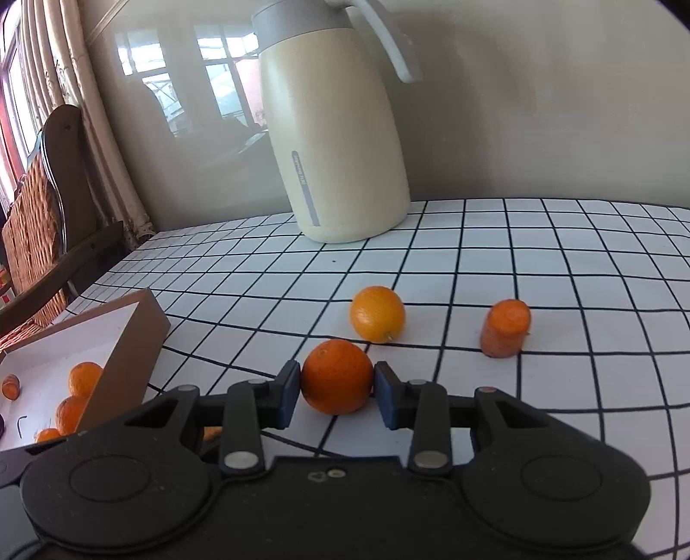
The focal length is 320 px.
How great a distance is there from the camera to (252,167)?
484mm

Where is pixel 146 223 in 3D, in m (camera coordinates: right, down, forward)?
(-0.454, -0.165, 0.651)

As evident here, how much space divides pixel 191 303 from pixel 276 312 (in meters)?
0.119

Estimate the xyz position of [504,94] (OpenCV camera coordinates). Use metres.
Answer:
(0.193, -0.231, 0.285)

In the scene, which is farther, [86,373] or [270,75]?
[270,75]

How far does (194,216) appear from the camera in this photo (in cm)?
60.5

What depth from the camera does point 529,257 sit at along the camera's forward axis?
0.231 metres

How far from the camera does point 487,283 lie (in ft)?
0.723

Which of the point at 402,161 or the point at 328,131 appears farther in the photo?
the point at 402,161

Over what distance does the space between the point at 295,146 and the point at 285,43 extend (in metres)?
0.105

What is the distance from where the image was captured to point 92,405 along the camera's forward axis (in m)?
0.150

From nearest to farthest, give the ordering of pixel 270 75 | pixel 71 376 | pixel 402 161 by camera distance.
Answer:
pixel 71 376
pixel 270 75
pixel 402 161

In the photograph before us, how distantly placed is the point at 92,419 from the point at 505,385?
0.799 ft

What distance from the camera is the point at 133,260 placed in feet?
1.706

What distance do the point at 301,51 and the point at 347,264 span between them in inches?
8.12

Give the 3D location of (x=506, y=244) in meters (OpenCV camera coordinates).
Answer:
(0.149, -0.044, 0.256)

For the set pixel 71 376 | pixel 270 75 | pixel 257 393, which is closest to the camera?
pixel 257 393

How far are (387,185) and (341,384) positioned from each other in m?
0.233

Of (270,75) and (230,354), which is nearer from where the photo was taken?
(230,354)

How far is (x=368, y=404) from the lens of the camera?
0.166 m

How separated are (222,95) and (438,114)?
333mm

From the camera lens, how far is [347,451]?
14.6 cm

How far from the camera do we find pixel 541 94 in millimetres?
264
